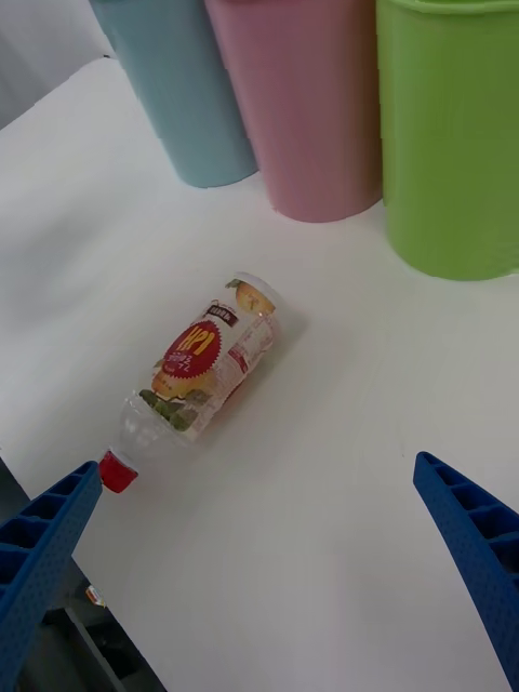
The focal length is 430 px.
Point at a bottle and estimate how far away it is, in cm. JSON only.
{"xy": [215, 354], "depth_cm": 34.7}
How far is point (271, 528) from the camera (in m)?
0.325
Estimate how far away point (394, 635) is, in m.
0.273
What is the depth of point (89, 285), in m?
0.514
